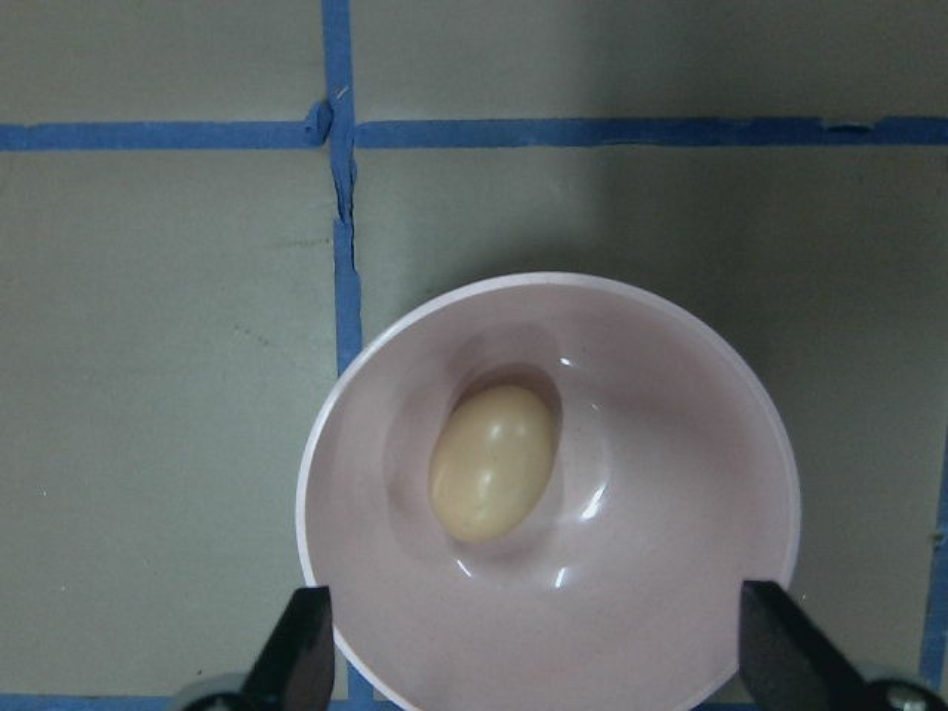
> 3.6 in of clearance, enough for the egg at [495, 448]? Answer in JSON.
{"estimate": true}
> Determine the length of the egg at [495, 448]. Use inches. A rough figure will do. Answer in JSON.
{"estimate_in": 2}
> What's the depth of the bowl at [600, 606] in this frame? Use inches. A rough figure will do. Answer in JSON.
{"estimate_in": 10}
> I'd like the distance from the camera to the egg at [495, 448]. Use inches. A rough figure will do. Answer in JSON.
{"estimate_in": 10}
